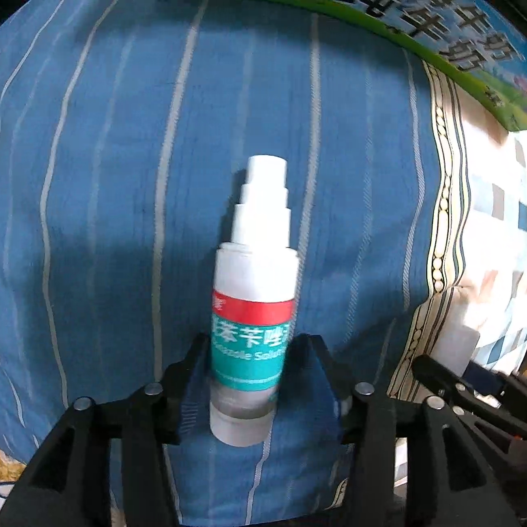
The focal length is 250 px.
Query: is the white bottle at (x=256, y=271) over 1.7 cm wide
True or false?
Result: True.
